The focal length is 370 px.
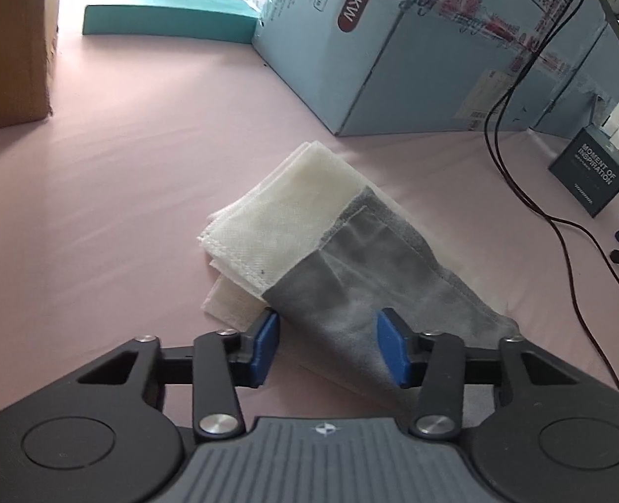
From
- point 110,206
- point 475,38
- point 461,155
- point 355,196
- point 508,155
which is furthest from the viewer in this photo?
point 508,155

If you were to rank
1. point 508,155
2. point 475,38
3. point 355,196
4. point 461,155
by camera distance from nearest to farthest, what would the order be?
point 355,196 → point 475,38 → point 461,155 → point 508,155

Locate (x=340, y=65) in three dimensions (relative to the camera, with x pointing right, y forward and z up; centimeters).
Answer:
(2.3, 26.5, 14.6)

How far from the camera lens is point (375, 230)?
20.3 cm

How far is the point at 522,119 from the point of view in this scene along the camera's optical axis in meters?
0.50

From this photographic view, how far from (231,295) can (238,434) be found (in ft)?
0.38

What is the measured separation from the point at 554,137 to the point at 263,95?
2.179 ft

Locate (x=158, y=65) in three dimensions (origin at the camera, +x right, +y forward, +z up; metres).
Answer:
(-0.135, 0.276, 0.160)

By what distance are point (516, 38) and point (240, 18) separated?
0.988ft

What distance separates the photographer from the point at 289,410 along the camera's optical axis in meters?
0.15

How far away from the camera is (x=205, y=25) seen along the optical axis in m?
0.33

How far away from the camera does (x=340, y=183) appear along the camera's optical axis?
219 millimetres

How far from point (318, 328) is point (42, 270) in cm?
13.3

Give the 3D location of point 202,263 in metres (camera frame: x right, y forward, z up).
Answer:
(-0.054, 0.181, -0.007)

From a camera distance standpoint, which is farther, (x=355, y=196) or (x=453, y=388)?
(x=355, y=196)

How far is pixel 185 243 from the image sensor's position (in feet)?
0.60

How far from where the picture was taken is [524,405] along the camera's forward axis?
6.0 centimetres

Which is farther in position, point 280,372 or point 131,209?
point 131,209

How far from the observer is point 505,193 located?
0.36 meters

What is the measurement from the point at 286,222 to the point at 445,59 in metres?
0.22

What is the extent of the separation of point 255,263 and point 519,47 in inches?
15.10

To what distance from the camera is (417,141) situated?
1.148 feet

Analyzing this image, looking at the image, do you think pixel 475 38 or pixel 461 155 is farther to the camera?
pixel 461 155
